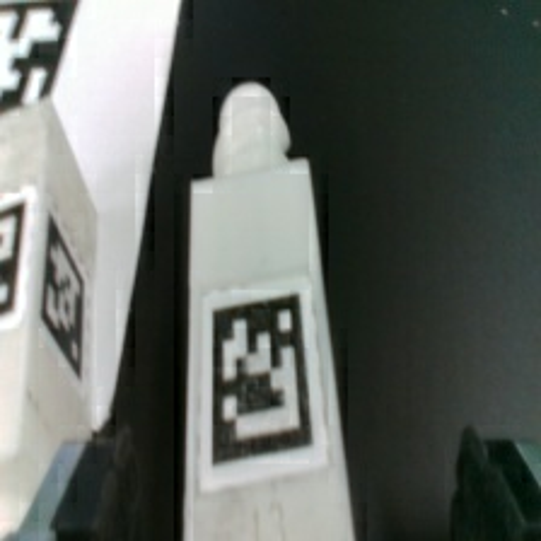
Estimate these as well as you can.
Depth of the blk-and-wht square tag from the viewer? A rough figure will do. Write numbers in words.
Eight centimetres.

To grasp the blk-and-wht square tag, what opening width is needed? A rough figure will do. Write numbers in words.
Two centimetres.

